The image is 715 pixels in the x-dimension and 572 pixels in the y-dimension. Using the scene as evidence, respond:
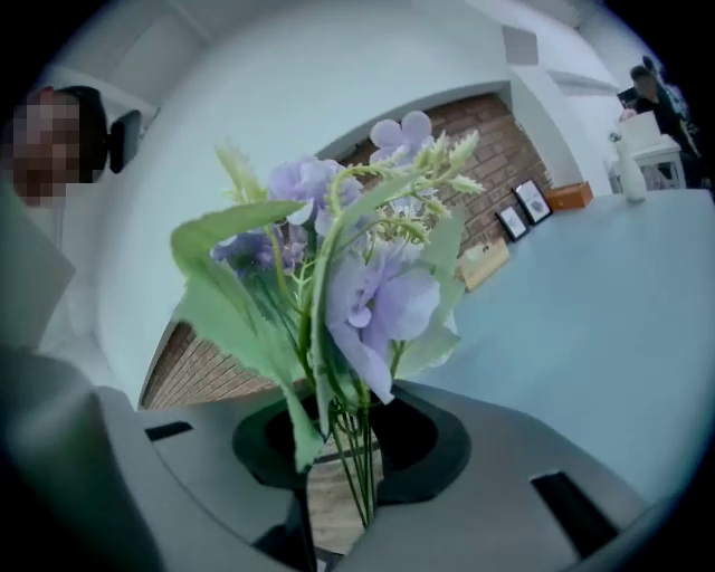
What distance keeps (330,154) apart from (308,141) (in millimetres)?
88

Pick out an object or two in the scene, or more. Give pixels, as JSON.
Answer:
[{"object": "flowers", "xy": [359, 292]}, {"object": "worktop", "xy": [580, 313]}]

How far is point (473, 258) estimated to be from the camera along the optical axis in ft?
1.709

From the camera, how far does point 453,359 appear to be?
345 mm

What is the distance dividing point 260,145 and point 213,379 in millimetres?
1330

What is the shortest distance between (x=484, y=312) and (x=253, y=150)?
0.937 meters

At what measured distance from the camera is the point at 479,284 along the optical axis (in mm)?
507

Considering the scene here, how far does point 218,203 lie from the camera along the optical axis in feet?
1.669

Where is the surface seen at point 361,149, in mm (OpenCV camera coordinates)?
(27, -579, 559)

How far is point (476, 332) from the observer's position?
0.359 meters

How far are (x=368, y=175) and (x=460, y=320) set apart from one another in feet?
2.016

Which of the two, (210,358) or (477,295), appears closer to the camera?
(477,295)

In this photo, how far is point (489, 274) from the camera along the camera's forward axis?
501 mm

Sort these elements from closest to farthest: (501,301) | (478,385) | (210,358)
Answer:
(478,385), (501,301), (210,358)

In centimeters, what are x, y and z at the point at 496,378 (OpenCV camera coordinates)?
(25.6, 15.4, 23.2)

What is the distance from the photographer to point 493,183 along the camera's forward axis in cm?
54.6

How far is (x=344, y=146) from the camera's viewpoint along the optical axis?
1.638ft
